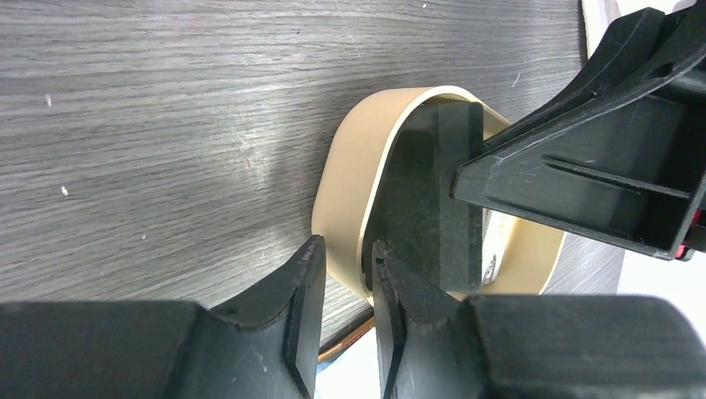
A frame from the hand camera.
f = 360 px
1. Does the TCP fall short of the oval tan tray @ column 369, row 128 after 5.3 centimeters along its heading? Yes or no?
No
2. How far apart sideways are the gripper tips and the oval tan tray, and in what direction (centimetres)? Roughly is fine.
right 1
